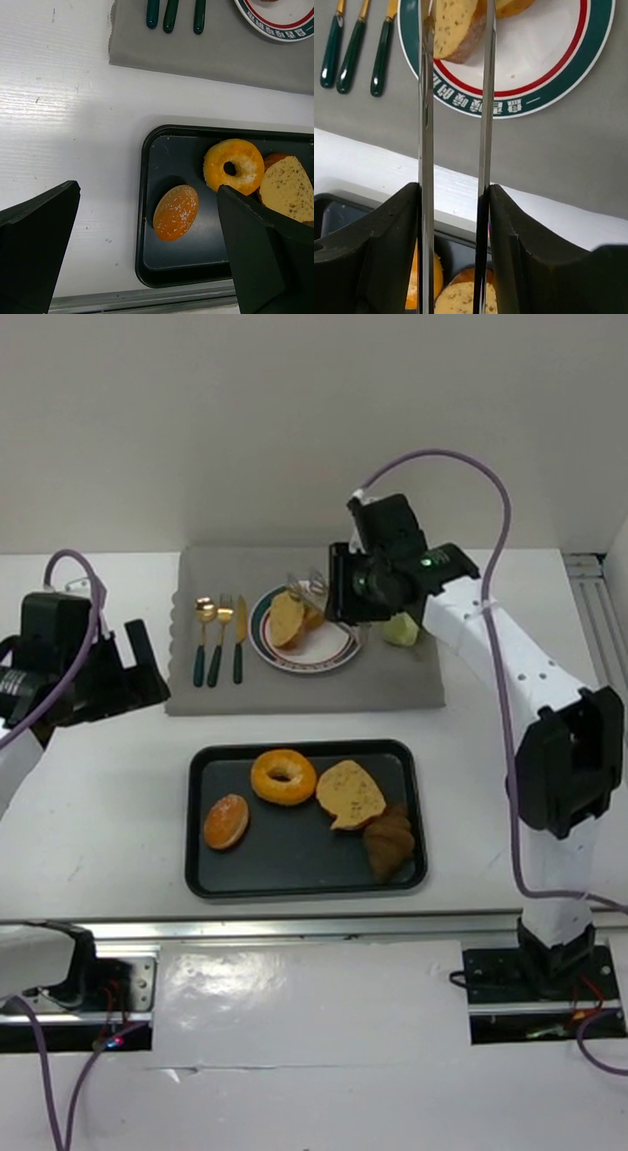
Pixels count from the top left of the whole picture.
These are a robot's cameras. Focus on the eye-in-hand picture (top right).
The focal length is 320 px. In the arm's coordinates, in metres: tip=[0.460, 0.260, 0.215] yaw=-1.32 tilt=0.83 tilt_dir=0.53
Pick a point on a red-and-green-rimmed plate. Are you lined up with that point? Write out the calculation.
Red-and-green-rimmed plate: pixel (553, 87)
Going straight down, the gripper lands at: (513, 155)
Gap right in the picture ≈ 0.038 m
Gap up in the picture ≈ 0.065 m
Picture right, in the arm's axes = (cos(yaw), sin(yaw)) = (cos(-1.32), sin(-1.32)) = (0.248, -0.969)
Picture up, in the arm's axes = (-sin(yaw), cos(yaw)) = (0.969, 0.248)
Move = gap right × picture right + gap up × picture up = 0.038 × (0.248, -0.969) + 0.065 × (0.969, 0.248) = (0.072, -0.021) m
Goal = tip + move = (0.460, 0.260) + (0.072, -0.021) = (0.532, 0.239) m
Length of the move = √(0.072² + (-0.021)²) = 0.075 m
Lined up (within 0.02 m)? 0.075 ≥ 0.02, so no
